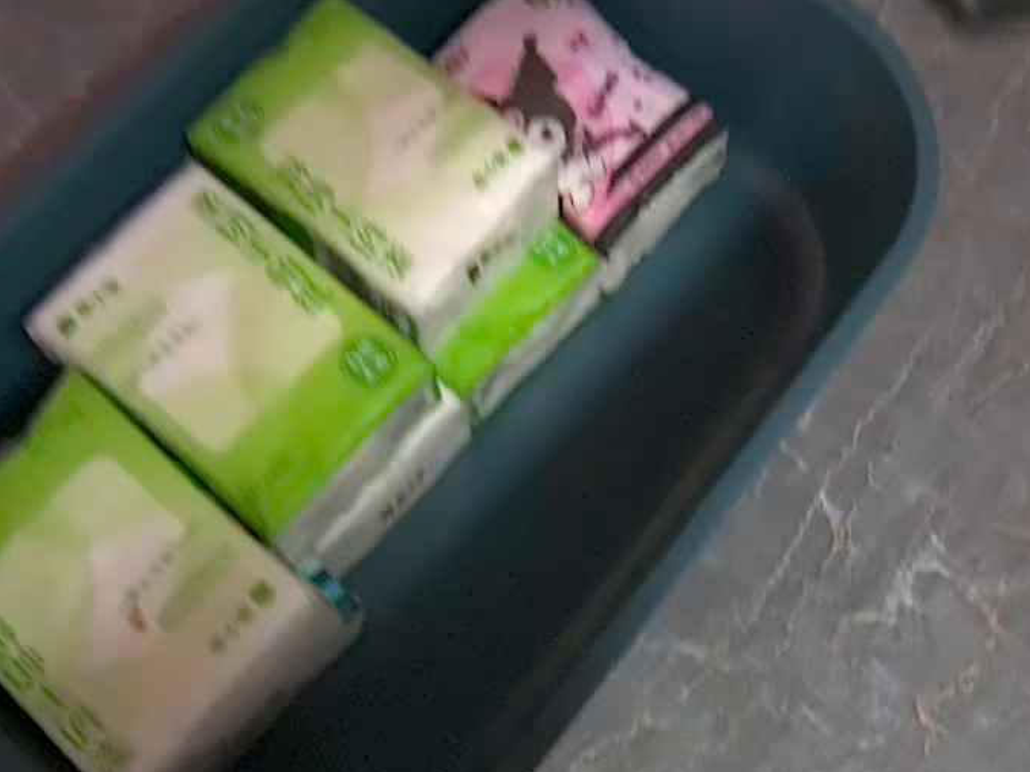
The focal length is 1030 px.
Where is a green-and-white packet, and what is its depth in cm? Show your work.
Pixel: (341, 132)
Edges: (263, 58), (501, 262)
Size in pixels = √((501 - 263)² + (262 - 58)²) = 313 px
True size ≈ 7.4 cm
Distance from the camera = focal length · true size / size in pixels = 1030 · 7.4 / 313 = 24.4 cm
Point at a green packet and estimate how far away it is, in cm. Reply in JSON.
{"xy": [147, 629], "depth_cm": 20.7}
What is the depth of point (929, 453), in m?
0.29
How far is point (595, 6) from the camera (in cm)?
30.4
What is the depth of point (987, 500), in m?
0.29
